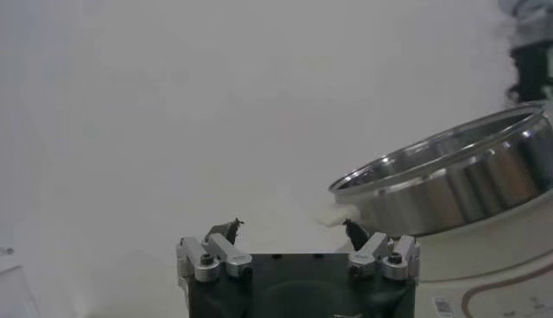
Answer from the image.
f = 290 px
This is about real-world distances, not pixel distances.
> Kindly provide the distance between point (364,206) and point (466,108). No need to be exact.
Estimated: 24 inches.
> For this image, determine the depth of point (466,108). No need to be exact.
30 inches from the camera.
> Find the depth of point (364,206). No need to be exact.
Its depth is about 13 inches.
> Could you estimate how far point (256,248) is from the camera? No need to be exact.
It's 27 inches away.
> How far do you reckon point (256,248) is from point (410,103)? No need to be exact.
About 21 inches, straight-line.
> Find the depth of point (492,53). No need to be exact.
Its depth is about 30 inches.
